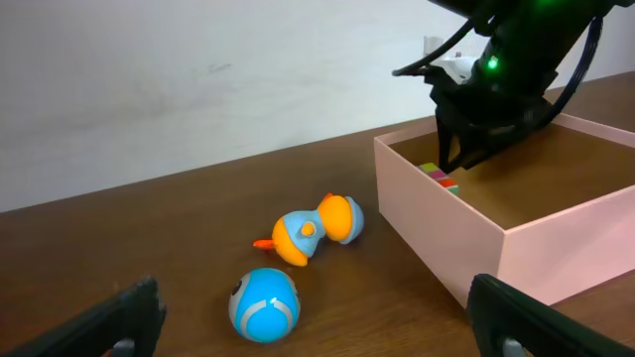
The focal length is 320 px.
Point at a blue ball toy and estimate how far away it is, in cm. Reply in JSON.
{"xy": [263, 300], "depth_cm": 24.9}
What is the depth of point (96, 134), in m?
0.554
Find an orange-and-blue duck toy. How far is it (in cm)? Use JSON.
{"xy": [333, 222], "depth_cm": 34.7}
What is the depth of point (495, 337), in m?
0.083
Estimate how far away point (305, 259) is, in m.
0.337
